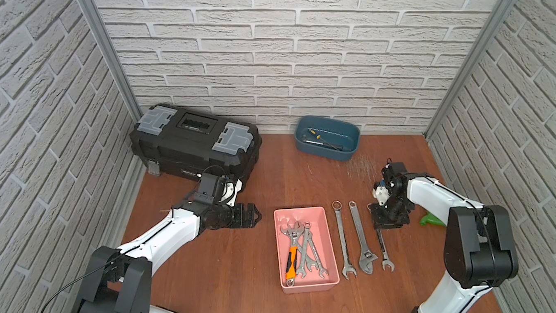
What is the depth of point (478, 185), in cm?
97.6
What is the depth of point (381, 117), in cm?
120.1
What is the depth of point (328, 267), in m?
0.875
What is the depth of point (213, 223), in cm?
68.7
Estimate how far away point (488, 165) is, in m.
0.932
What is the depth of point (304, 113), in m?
1.201
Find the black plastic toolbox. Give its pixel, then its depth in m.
(210, 145), 0.942 m
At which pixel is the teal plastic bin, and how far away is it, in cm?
(328, 137), 121.0 cm
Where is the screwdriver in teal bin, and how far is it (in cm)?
(319, 136), 120.3 cm
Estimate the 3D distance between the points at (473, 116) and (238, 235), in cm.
87.7
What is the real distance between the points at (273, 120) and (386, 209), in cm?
58.8
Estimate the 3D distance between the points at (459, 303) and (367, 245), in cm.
37.1
